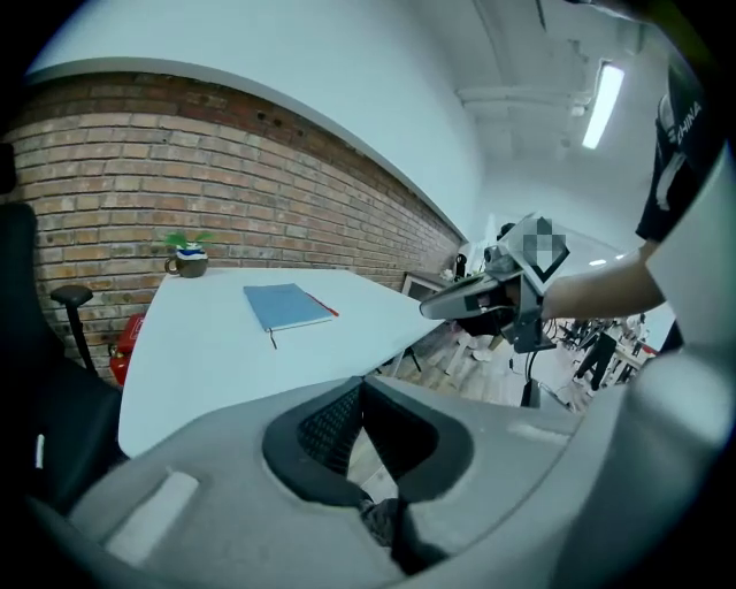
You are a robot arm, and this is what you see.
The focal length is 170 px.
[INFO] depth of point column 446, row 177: 57.2 in
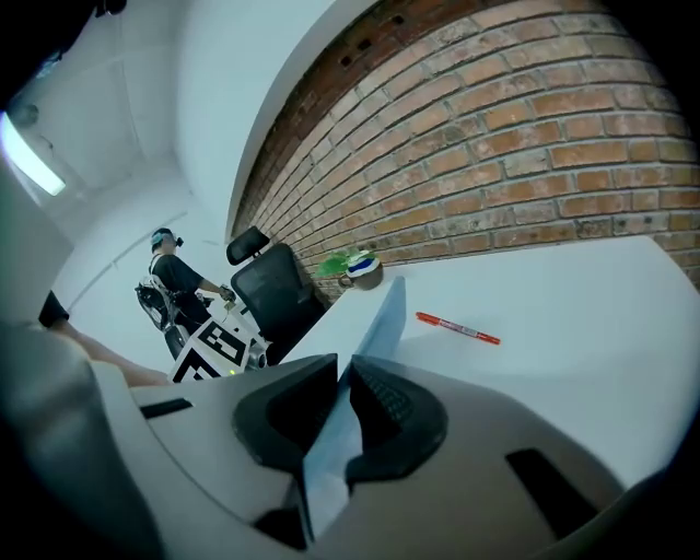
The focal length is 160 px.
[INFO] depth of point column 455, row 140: 11.4 in
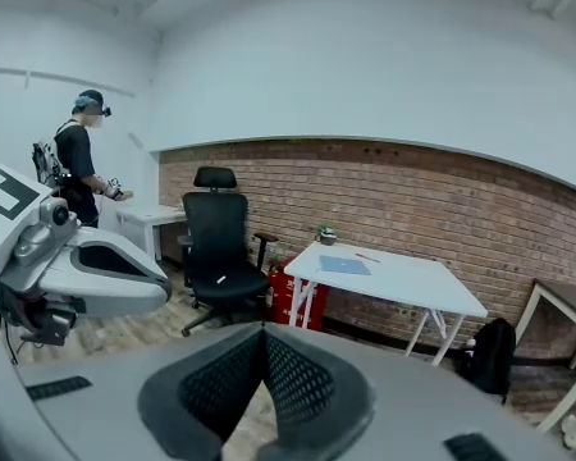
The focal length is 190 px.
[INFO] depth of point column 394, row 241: 48.8 in
